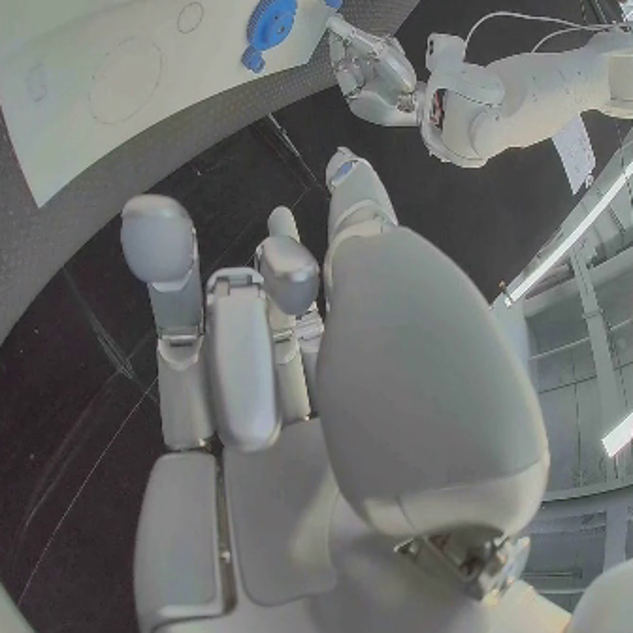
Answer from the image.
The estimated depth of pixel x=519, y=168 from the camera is 76.9 centimetres.
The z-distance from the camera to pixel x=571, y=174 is 69.6 centimetres.
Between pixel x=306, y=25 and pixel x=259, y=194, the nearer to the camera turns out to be pixel x=306, y=25.
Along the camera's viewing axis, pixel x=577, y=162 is 66.6 centimetres out.
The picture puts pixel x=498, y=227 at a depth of 89.5 centimetres.
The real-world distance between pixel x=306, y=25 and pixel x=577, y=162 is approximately 131.7 centimetres.
